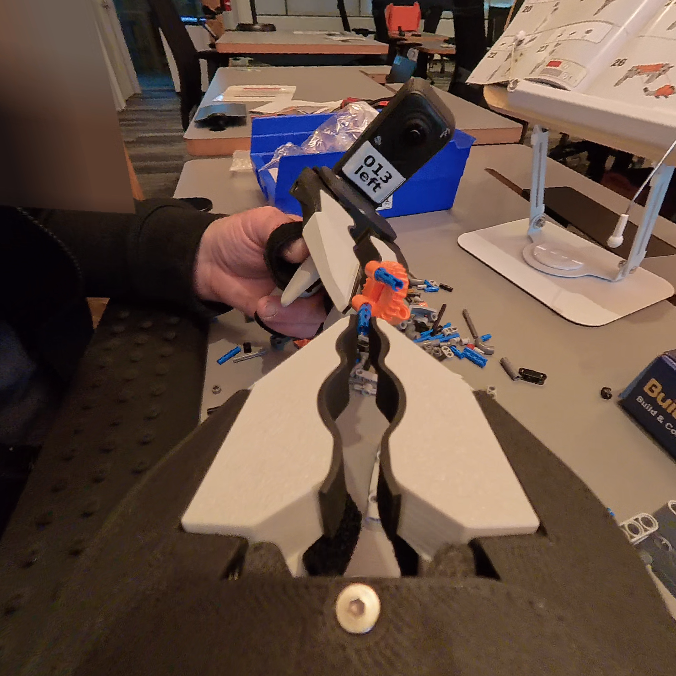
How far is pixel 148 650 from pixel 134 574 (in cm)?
1.4

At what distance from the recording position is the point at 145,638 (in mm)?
47

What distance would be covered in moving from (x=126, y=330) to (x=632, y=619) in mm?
383

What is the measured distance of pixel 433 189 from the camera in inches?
21.91

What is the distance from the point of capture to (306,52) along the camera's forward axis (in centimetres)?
169.7

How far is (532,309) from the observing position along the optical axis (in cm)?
38.9

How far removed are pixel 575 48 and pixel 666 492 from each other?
0.402m

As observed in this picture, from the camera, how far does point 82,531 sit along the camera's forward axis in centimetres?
21.4

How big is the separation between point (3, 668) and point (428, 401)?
0.763 ft

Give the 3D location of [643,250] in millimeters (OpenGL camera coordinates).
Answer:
(336, 94, -385)

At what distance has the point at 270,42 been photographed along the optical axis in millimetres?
1746

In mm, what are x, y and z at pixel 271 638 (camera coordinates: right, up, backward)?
(-8, -38, -45)

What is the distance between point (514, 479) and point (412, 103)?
0.806 feet

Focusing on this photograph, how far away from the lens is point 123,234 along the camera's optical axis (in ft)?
1.090

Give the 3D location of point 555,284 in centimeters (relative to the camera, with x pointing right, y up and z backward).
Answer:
(25.7, 6.1, -41.8)

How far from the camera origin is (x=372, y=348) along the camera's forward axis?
12.5 cm

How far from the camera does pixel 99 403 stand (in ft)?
0.940
